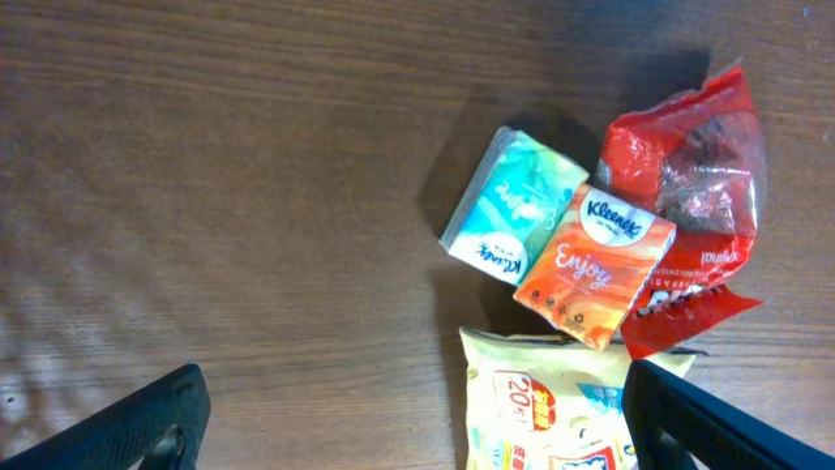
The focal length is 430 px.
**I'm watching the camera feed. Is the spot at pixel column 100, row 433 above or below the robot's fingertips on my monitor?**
In the shot, the spot at pixel column 100, row 433 is below the robot's fingertips.

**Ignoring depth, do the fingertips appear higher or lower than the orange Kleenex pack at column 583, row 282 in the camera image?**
The fingertips are lower in the camera image.

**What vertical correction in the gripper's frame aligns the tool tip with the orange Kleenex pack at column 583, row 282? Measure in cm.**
You'd move 4.6 centimetres down.

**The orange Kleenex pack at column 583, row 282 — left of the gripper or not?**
No

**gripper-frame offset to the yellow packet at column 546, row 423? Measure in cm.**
The gripper should go 7.2 centimetres right, 12.6 centimetres down and 9.5 centimetres forward.

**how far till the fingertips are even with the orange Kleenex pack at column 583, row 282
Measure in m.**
0.116 metres in the pointing direction.

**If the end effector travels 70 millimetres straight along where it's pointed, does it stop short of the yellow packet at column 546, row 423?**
Yes

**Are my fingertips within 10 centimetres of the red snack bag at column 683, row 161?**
No

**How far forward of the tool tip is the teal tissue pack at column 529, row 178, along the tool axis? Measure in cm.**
I'd say 14.4 centimetres.

